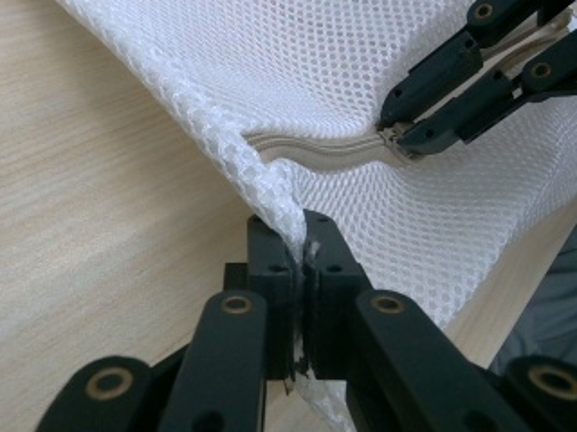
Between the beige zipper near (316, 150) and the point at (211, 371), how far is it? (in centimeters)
9.5 cm
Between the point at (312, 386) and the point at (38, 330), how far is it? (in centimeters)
7.3 cm
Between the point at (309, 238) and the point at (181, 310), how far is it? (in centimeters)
5.3 cm
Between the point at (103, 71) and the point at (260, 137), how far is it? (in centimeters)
6.8 cm
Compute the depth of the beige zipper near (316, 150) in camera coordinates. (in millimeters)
135 mm
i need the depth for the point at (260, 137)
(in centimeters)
11.5 cm
